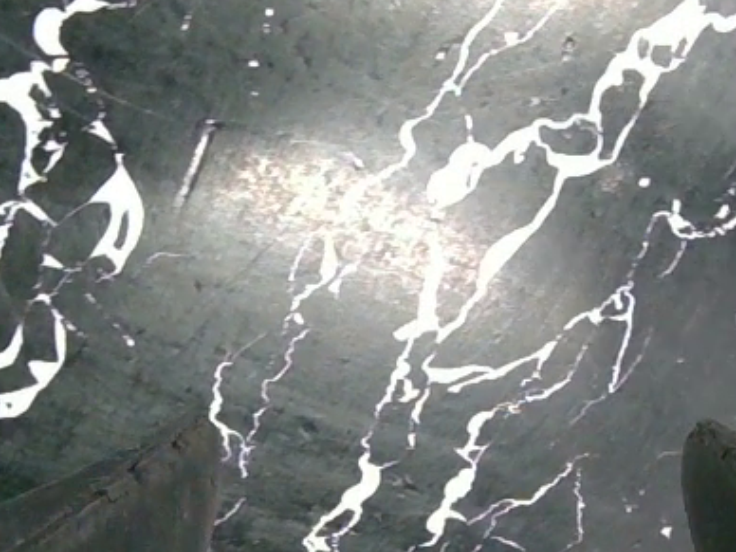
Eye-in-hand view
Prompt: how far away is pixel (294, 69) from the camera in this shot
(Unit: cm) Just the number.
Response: 20.6

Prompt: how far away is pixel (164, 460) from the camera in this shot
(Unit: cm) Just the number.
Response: 12.7

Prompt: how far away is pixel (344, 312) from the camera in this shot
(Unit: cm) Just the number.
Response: 23.8

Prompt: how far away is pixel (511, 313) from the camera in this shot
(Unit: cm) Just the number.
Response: 24.9

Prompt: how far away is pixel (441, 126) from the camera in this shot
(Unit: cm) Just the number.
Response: 21.9

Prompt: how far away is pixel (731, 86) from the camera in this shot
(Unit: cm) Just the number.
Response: 23.0

